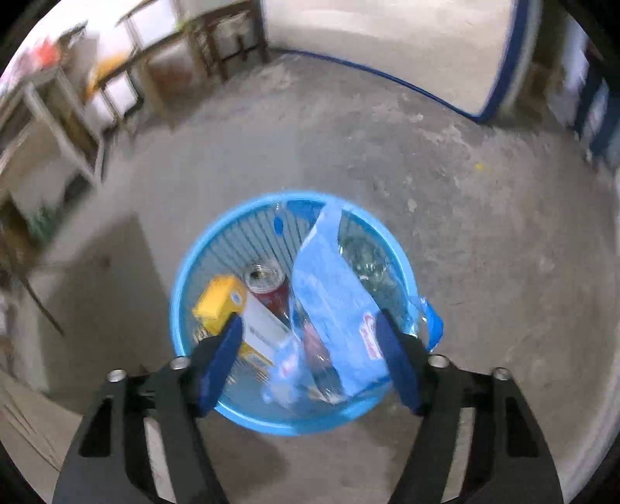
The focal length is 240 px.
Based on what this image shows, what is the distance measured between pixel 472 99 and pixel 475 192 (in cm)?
43.6

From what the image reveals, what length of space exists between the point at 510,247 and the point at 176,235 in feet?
2.770

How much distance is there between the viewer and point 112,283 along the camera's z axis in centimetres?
51.5

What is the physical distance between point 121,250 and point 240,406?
0.651m

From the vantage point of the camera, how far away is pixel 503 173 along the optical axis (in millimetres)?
518

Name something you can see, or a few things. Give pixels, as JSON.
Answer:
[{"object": "yellow carton", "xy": [219, 301]}]

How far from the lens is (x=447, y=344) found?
36.5cm

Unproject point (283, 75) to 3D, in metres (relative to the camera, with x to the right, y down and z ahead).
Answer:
(-0.113, -0.866, 0.897)

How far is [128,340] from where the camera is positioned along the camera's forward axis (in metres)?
0.435

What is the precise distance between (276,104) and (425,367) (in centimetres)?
93.7

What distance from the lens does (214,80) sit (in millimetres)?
967

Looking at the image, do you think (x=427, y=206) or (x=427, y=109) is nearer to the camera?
(x=427, y=206)

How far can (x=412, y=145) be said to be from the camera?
0.588 meters

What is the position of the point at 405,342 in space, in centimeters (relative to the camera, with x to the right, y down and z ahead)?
(4.0, 3.6, 8.8)

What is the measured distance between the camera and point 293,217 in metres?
0.280

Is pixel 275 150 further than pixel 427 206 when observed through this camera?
Yes

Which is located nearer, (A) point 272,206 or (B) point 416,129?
(A) point 272,206

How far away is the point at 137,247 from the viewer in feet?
1.822
